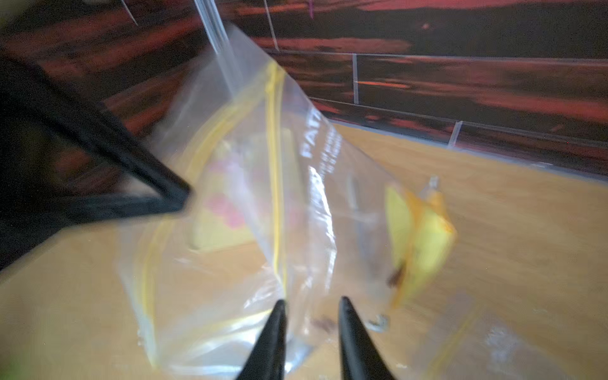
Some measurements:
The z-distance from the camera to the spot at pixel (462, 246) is 30 cm.
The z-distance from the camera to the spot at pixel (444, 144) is 46 cm.
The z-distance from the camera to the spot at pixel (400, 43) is 39 cm.
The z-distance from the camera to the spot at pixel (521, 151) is 39 cm.
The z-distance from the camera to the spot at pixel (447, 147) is 45 cm.
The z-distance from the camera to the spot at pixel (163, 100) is 60 cm.
